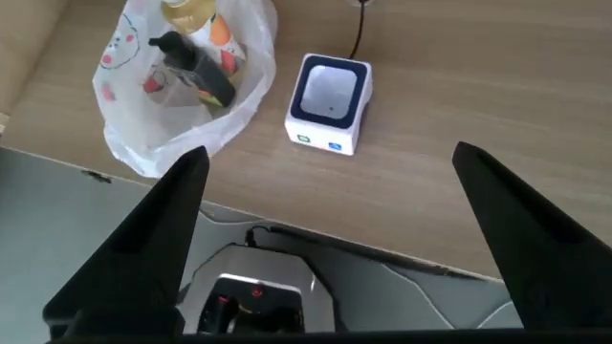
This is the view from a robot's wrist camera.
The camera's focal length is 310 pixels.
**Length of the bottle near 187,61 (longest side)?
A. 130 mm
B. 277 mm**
A.

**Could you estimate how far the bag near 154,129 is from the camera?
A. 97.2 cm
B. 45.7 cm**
B.

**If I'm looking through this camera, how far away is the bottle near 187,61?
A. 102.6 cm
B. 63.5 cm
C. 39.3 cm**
C.

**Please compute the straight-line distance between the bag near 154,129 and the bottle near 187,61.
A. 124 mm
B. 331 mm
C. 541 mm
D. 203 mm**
A.

